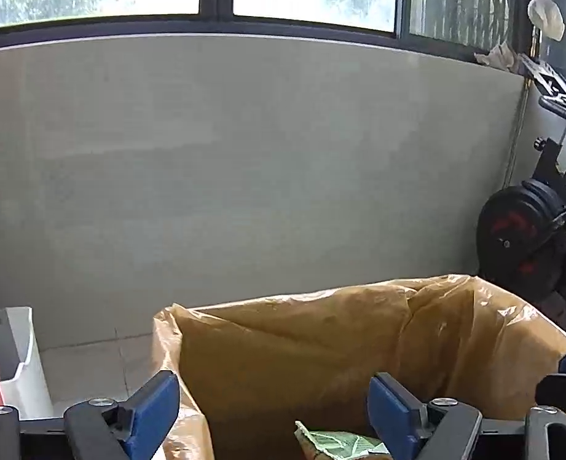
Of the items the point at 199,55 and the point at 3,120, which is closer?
the point at 3,120

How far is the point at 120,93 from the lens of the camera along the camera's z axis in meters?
1.226

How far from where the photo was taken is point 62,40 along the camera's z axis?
1111 millimetres

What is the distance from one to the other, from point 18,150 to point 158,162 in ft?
1.410

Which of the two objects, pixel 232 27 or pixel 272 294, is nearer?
pixel 232 27

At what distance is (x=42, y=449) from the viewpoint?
8.4 cm

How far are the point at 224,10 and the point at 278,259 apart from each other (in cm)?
88.3

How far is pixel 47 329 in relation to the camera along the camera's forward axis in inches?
53.65

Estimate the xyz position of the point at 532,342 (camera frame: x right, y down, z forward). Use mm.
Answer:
(207, 88, 330)

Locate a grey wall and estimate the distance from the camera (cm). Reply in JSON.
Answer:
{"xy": [220, 163], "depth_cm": 142.1}

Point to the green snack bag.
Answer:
[343,446]

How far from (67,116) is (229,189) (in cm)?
56.1

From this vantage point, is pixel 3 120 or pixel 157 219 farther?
pixel 157 219

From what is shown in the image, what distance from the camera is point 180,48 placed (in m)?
1.252

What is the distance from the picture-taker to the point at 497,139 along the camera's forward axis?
5.991 ft

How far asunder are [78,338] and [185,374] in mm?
1273

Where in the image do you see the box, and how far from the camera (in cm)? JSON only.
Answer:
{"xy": [484, 311], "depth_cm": 38.1}

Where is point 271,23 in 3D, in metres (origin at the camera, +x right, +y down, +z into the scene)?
(-0.036, -0.700, 1.443)

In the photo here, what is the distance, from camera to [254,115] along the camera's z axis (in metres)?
1.408

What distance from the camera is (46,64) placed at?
3.649ft
